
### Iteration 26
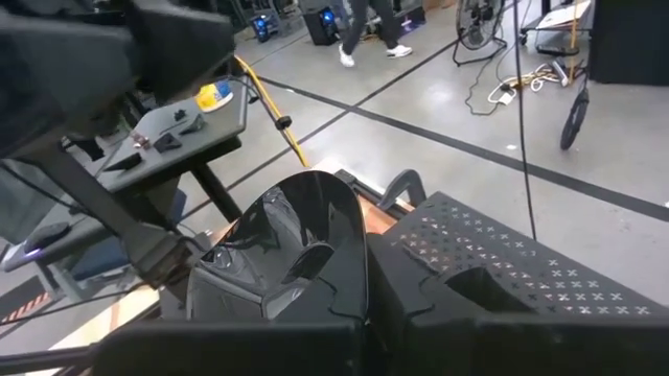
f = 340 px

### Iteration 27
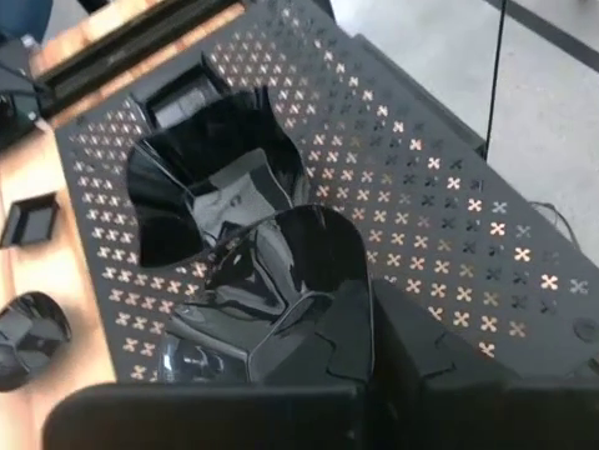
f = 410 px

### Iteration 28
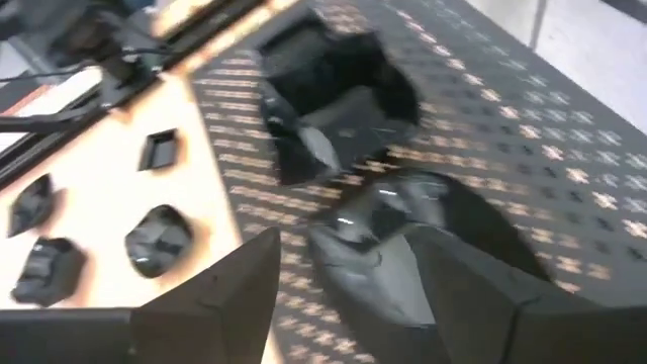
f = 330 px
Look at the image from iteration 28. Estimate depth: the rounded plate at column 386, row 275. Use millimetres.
The depth is 152 mm.
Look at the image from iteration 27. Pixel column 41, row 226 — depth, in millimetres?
Somewhere near 467 mm.
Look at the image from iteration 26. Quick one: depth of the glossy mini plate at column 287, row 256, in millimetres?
Depth: 147 mm.
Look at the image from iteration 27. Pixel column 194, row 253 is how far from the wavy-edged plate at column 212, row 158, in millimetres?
They're about 60 mm apart.
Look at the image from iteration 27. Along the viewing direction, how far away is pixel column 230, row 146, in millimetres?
Close to 240 mm.
